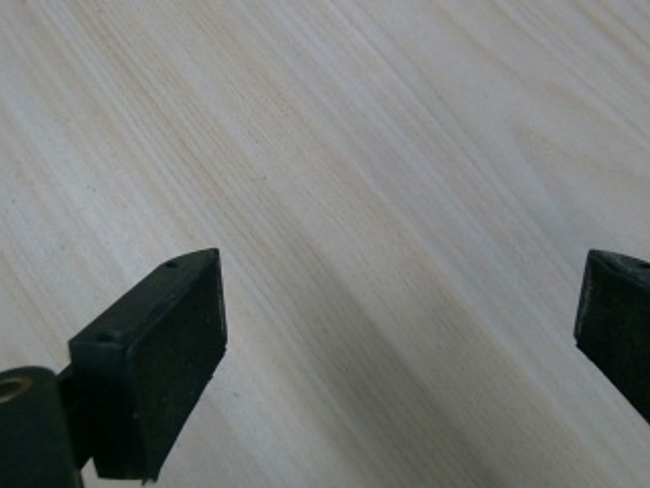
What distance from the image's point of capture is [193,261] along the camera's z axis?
0.295 ft

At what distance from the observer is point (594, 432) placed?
0.416 ft

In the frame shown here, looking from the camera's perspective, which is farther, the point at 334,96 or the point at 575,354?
the point at 334,96

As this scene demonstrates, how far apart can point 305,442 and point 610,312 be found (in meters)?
0.09

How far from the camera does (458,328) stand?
136mm

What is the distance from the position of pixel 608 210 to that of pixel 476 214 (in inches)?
1.74

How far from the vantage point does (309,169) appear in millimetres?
150

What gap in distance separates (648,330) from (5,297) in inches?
6.99

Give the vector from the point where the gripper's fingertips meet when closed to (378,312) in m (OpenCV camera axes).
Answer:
(-0.001, 0.013, 0.028)

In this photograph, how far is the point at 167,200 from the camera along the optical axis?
5.98 inches

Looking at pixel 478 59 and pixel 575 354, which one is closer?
pixel 575 354

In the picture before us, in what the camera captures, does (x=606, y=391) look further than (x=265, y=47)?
No

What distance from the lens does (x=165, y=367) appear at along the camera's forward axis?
73mm

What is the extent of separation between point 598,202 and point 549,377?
0.06 m

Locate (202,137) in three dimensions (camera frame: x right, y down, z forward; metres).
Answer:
(-0.042, -0.037, 0.155)

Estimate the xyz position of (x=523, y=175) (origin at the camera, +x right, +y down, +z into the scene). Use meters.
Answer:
(0.067, -0.023, 0.143)

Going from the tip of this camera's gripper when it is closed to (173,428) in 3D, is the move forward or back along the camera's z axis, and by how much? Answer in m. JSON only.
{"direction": "back", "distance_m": 0.035}

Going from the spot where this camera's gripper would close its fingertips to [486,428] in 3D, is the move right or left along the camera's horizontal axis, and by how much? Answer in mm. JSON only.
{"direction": "right", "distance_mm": 31}

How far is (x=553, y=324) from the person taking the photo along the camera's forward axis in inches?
5.25

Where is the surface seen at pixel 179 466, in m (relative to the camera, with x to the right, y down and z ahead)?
(-0.043, 0.067, 0.136)

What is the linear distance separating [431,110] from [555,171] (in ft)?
0.15

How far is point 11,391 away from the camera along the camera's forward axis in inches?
2.52

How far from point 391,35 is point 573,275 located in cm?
10.4

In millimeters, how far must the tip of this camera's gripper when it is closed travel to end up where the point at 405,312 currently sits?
31

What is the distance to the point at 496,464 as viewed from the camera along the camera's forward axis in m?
0.13
